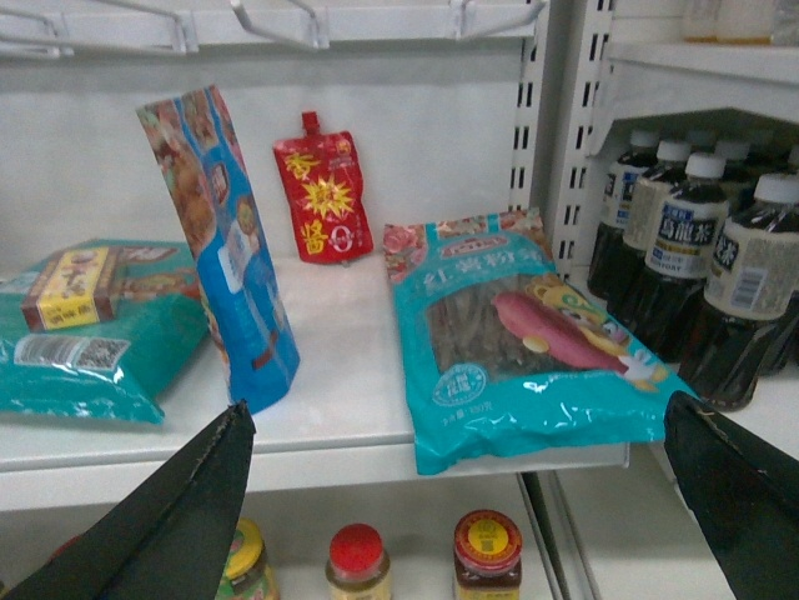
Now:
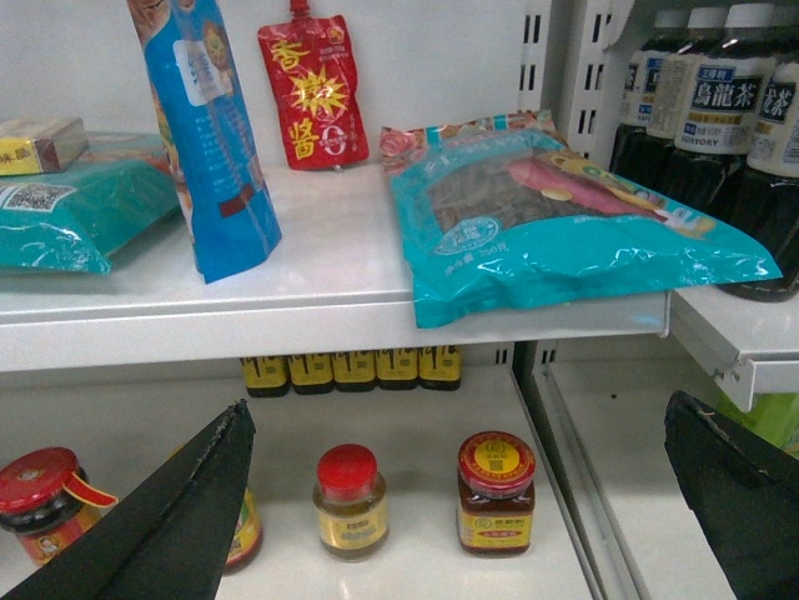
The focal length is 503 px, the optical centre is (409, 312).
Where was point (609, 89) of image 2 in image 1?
[592, 189]
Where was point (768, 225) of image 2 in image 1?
[721, 352]
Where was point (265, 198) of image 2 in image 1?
[287, 334]
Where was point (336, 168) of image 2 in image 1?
[344, 262]
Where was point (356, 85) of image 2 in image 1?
[361, 190]
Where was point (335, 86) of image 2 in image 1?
[342, 191]
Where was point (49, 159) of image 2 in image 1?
[105, 311]
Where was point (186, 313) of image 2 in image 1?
hidden
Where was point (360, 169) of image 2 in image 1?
[365, 261]
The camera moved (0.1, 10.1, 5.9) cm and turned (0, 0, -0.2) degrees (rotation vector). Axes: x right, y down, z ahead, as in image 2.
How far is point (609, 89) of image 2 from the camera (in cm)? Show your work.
In image 1: (592, 189)
Lens distortion: small
Corrected for the turn = (592, 189) rotated by (0, 0, 0.2) degrees = (592, 190)
Disparity in y = 190 − 89 = 101 px
Pixels from centre = 190 − 312 = -122 px
Depth = (focal length × move down − pixels from centre × move ahead) ÷ disparity = (503 × 10.1 − (-122) × 5.9) ÷ 101 = (5080.3 − (-719.8)) ÷ 101 = 5800.1 ÷ 101 = 57.4 cm
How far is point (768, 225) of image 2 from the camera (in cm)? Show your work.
In image 1: (721, 352)
Lens distortion: small
Corrected for the turn = (721, 352) rotated by (0, 0, 0.2) degrees = (721, 353)
Disparity in y = 353 − 225 = 128 px
Pixels from centre = 353 − 312 = 41 px
Depth = (focal length × move down − pixels from centre × move ahead) ÷ disparity = (503 × 10.1 − 41 × 5.9) ÷ 128 = (5080.3 − 241.9) ÷ 128 = 4838.4 ÷ 128 = 37.8 cm
